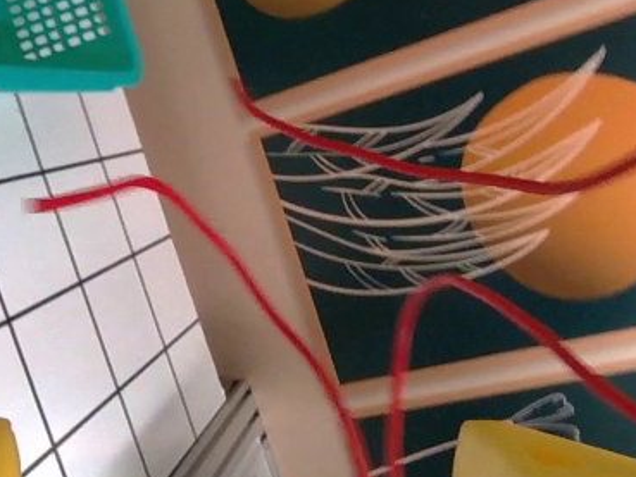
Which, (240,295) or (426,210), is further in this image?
(240,295)

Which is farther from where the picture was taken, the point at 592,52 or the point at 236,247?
the point at 236,247

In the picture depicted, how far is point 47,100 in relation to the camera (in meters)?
0.582

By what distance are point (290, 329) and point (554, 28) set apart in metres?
0.434

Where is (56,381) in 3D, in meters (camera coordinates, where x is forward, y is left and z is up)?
(0.505, 0.200, -0.110)

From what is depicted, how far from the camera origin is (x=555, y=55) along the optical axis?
2.323ft

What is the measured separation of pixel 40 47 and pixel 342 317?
0.453 m

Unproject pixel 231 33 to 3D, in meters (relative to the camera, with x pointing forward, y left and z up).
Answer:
(0.767, 0.099, 0.236)

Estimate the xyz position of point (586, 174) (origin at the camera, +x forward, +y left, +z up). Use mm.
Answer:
(727, -269, 66)

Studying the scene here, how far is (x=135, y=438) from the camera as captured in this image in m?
0.590

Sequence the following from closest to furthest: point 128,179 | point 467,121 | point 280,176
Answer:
point 128,179
point 467,121
point 280,176

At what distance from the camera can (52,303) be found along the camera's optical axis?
52.4cm

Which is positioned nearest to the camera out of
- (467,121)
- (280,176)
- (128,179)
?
(128,179)

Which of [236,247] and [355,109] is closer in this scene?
[355,109]

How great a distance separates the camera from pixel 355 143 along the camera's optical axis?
0.768m

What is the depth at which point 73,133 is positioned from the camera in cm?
61.0

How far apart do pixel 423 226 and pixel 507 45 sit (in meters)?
0.207

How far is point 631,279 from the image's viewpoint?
0.741 m

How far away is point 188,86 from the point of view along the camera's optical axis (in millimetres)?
789

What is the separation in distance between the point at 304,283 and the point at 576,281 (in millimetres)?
290

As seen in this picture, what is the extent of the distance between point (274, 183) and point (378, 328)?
0.204 metres

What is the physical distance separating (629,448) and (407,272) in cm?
29.3

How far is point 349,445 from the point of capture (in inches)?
33.21
